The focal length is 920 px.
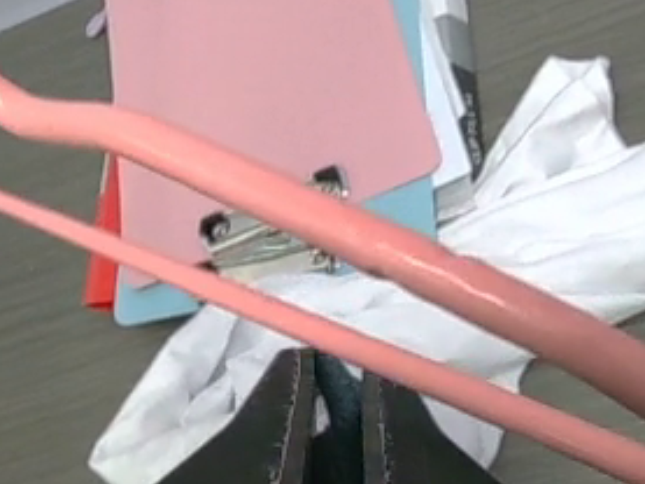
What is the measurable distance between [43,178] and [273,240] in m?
0.252

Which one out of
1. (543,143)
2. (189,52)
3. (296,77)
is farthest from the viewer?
(189,52)

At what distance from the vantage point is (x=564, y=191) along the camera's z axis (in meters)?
0.484

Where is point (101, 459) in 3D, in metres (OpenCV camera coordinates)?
(-0.098, 0.097, 0.408)

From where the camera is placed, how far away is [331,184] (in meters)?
0.562

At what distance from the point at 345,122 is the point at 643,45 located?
18.9cm

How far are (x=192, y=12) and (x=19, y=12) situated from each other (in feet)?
0.729

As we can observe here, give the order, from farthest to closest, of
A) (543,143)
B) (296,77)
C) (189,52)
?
(189,52), (296,77), (543,143)

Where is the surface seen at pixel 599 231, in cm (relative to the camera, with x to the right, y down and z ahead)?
(14.2, -0.5, 46.2)

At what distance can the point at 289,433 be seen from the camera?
106mm

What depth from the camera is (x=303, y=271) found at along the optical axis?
54.5cm

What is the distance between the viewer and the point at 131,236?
24.27 inches

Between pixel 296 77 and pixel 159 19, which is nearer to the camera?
pixel 296 77

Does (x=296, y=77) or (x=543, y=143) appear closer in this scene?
(x=543, y=143)

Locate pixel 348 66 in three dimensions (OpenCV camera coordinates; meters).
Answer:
(0.017, -0.117, 0.610)

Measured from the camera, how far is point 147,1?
72.8cm

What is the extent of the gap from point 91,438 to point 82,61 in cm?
33.2

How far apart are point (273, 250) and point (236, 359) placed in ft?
0.337

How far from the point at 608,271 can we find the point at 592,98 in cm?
10.7

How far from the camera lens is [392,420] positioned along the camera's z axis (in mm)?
110

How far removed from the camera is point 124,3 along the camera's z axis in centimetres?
73.9

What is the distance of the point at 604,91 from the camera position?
503mm
